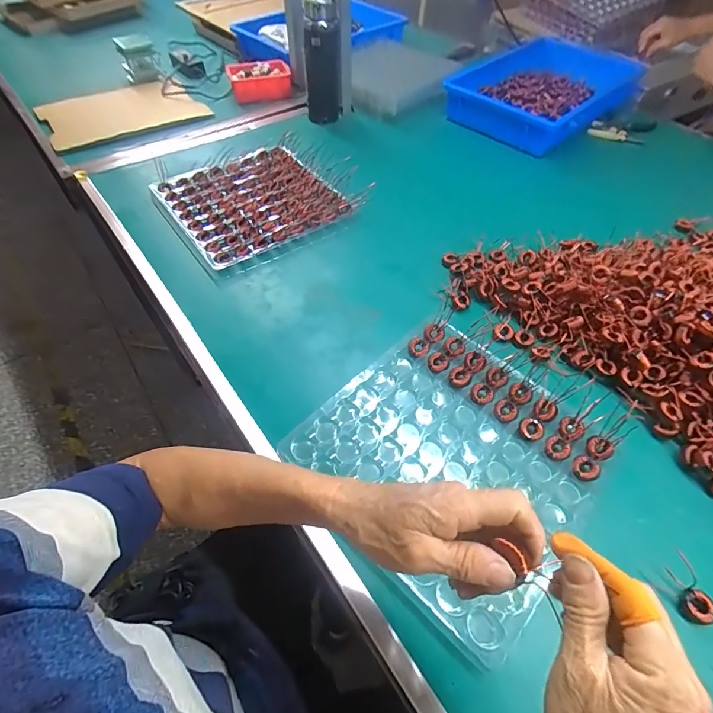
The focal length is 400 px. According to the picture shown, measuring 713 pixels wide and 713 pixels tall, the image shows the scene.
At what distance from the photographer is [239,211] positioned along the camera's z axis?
676 mm

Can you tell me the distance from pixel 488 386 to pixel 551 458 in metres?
0.105

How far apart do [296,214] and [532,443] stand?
1.682ft

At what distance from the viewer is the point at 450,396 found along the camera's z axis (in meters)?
0.497

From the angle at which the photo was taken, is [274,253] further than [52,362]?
No

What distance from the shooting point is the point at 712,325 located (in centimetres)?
47.8

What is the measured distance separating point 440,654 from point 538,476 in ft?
0.669

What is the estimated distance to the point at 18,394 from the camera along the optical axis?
1.244 m

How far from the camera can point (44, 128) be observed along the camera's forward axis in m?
0.784

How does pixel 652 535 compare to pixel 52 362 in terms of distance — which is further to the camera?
pixel 52 362

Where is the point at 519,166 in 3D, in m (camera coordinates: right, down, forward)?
(0.387, -0.452, 0.948)

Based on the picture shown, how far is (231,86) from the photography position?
965 mm

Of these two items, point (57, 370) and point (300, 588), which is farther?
point (57, 370)

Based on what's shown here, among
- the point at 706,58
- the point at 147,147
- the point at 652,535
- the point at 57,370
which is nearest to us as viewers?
the point at 652,535

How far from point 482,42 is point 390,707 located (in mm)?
1832

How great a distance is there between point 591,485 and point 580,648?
0.257m

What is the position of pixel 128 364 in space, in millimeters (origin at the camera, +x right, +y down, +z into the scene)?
(-797, 28, 1389)

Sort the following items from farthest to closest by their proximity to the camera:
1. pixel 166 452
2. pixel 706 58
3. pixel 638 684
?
1. pixel 706 58
2. pixel 166 452
3. pixel 638 684

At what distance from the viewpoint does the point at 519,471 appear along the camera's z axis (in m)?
0.454

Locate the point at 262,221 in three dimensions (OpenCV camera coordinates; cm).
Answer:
(-15.9, -23.0, 67.5)

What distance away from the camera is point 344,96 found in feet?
3.050

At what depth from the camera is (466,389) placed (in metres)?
0.497

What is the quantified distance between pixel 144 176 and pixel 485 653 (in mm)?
867
